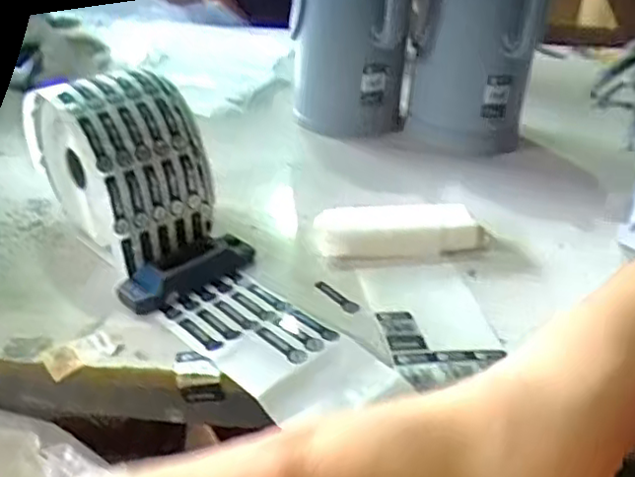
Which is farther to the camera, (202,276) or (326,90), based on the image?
(326,90)

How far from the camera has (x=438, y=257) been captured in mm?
646

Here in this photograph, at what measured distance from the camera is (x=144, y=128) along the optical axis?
59.8 cm

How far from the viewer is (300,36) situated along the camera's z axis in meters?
0.899

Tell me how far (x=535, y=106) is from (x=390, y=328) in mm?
638

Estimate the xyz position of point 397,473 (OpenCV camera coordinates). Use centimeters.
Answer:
(1.8, 5.2, 14.5)

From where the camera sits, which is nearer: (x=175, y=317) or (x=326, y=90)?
(x=175, y=317)

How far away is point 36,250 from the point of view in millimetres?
649

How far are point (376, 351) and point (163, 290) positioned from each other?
19.2cm

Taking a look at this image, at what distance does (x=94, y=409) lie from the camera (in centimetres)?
53.0

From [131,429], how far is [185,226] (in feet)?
0.635

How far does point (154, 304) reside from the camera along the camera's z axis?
0.573 m

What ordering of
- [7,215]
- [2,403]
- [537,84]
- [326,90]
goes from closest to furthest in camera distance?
[2,403]
[7,215]
[326,90]
[537,84]

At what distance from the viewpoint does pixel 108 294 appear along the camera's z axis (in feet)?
1.906

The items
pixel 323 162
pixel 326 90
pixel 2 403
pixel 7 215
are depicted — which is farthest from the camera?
pixel 326 90

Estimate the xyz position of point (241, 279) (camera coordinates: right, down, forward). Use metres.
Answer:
(-0.072, 0.038, 0.617)

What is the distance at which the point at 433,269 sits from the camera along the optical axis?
631 mm

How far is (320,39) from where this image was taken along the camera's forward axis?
87.4 centimetres

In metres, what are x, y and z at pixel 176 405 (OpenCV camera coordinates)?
(-0.112, 0.133, 0.522)

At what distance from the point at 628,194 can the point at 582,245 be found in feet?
0.568

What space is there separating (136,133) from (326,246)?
0.208 meters

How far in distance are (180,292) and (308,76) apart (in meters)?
0.468

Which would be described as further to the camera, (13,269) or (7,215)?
(7,215)
